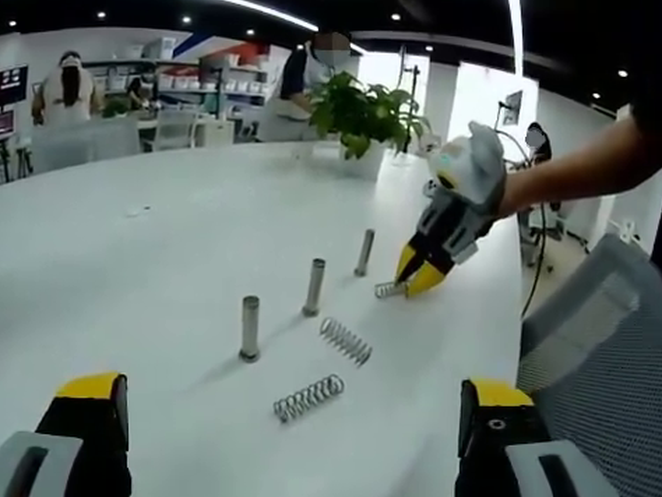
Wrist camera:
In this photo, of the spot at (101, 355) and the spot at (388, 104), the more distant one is the spot at (388, 104).
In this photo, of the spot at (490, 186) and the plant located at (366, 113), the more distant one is the plant located at (366, 113).
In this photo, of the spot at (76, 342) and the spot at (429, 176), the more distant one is the spot at (429, 176).
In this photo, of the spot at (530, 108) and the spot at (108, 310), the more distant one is the spot at (530, 108).
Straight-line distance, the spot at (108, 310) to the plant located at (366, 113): 82.4 centimetres.
